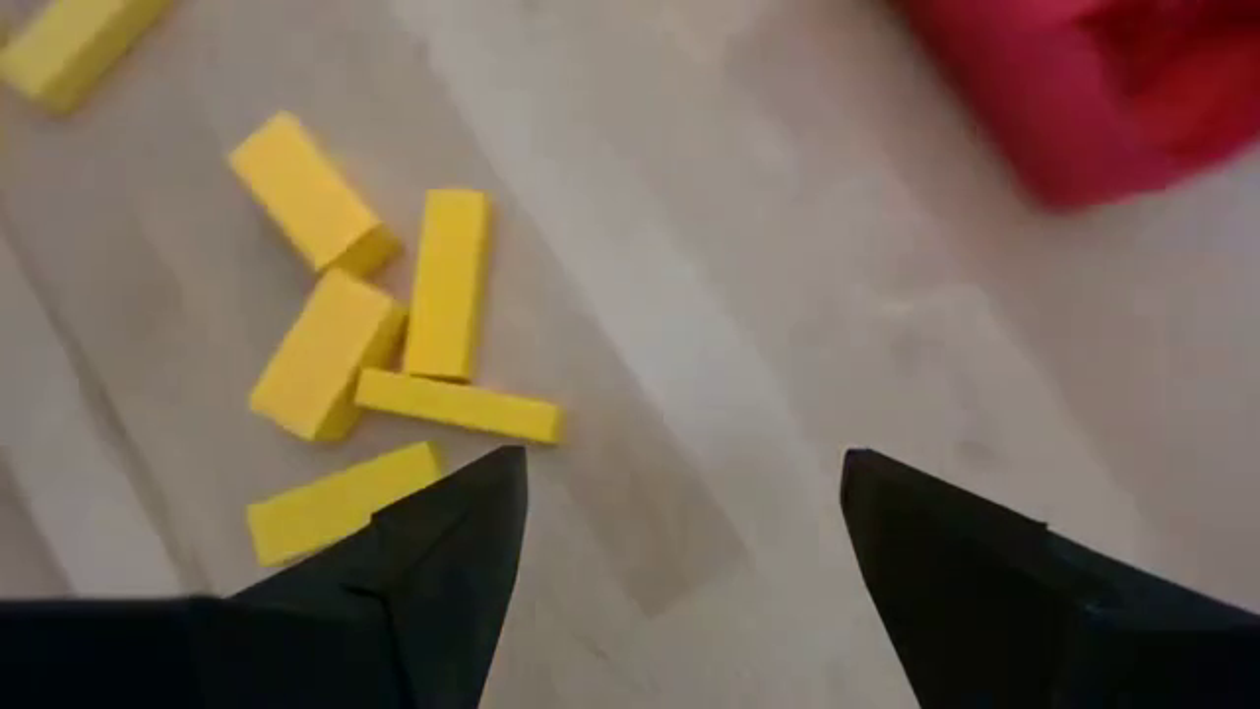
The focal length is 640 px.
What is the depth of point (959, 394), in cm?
26.3
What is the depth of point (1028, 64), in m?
0.231
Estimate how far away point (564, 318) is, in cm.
26.7
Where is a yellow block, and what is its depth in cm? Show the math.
Position in the image: (339, 235)
Edge pixels: (254, 133), (370, 272)
Size in pixels = √((370 - 254)² + (272 - 133)²) = 181 px
Physical size ≈ 6.8 cm
Distance = focal length × physical size / size in pixels = 640 × 6.8 / 181 = 24.0 cm
